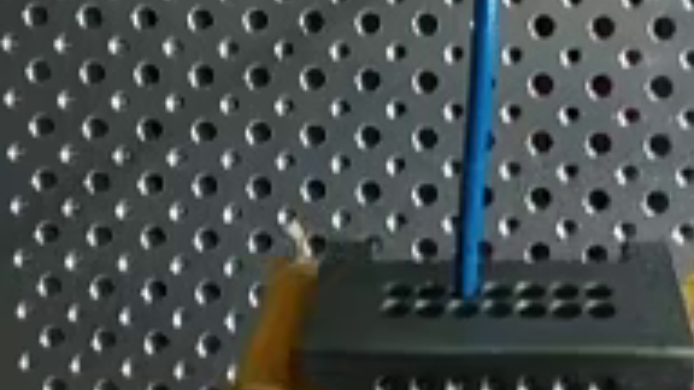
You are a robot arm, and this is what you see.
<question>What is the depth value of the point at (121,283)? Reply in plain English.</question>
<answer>Seen from the camera, the point at (121,283) lies at a depth of 415 mm.</answer>
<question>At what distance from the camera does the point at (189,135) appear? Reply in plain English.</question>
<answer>The point at (189,135) lies at roughly 397 mm from the camera.</answer>
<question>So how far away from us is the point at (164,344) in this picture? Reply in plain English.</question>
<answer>From the lens, the point at (164,344) is about 421 mm away.</answer>
